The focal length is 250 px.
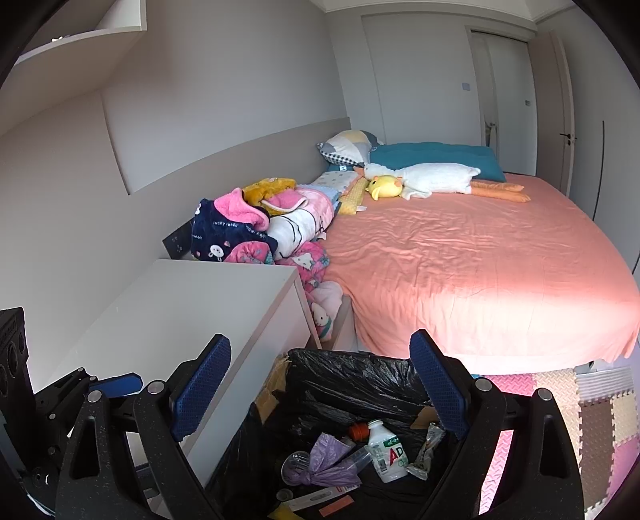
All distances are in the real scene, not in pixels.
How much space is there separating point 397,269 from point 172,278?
2.334ft

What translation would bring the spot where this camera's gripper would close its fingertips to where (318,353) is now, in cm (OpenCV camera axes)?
(-0.4, 10.3, 26.1)

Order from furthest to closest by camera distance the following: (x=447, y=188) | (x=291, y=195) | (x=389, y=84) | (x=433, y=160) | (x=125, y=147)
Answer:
(x=389, y=84), (x=433, y=160), (x=447, y=188), (x=291, y=195), (x=125, y=147)

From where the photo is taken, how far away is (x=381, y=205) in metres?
1.31

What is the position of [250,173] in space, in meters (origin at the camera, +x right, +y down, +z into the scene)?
(-0.321, -0.439, 1.036)

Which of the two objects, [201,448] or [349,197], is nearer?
[201,448]

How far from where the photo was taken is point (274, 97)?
1139 mm

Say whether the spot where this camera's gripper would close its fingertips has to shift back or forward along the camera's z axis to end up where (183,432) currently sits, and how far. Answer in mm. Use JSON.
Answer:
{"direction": "back", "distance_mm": 68}

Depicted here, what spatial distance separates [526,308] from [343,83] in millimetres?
2763

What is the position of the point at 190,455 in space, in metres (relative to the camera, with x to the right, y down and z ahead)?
(-0.157, 0.226, 0.201)

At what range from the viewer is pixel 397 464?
1.074ft

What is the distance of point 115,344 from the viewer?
1.158 ft

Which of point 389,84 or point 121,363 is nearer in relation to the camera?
point 121,363

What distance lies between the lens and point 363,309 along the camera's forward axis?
0.83 meters

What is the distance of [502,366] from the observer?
0.73 meters

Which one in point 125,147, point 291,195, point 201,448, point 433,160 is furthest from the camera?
point 433,160

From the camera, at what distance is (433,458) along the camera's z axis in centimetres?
32.9

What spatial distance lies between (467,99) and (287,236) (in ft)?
8.85

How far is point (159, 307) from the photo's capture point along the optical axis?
43.1 cm

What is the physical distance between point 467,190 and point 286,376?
1.45 metres

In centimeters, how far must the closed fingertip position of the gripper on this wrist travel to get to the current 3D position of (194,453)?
25.9

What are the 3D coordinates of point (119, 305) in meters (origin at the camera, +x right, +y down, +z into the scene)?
(-0.513, 0.094, 0.467)

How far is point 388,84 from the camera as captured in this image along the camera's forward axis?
2066mm

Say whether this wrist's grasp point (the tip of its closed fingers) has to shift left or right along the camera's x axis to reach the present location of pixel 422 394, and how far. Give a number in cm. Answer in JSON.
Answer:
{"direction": "right", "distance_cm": 16.3}

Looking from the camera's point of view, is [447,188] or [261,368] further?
[447,188]

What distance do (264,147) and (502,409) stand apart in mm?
1289

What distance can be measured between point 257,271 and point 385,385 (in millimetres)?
313
